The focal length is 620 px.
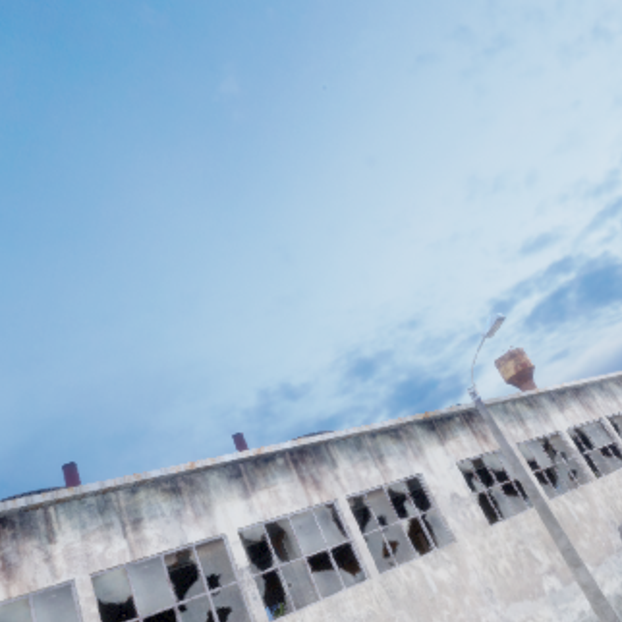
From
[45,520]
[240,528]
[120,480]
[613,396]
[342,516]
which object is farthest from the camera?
[613,396]

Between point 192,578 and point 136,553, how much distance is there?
646 inches

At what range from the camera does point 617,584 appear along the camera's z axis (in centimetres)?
2404

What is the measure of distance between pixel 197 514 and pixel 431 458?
381 inches

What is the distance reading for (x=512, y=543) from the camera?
893 inches

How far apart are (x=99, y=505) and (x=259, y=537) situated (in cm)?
666

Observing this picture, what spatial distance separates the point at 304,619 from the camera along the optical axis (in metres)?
17.2

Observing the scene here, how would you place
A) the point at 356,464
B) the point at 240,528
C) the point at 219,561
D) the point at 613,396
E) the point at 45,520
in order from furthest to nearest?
the point at 613,396 > the point at 219,561 > the point at 356,464 > the point at 240,528 > the point at 45,520

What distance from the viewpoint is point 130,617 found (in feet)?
105

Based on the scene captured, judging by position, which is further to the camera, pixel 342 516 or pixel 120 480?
pixel 342 516

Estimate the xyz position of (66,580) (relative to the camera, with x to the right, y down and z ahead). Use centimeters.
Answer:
(-571, 639, 1507)

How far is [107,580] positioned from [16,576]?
407 cm

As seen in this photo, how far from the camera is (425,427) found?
24329mm

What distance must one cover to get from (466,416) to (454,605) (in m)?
8.18

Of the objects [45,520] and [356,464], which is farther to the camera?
[356,464]

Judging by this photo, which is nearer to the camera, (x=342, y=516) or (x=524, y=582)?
(x=342, y=516)

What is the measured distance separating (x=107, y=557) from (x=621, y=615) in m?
19.1

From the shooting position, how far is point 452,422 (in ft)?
83.1

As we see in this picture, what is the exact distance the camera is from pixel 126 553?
16.1m

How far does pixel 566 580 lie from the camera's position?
75.0ft

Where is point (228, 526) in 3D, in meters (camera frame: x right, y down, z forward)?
(-2.27, 6.16, 17.84)

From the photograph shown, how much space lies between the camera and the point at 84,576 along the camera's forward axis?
15.3 meters

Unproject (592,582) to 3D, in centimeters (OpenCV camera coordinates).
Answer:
(778, 751, 1676)
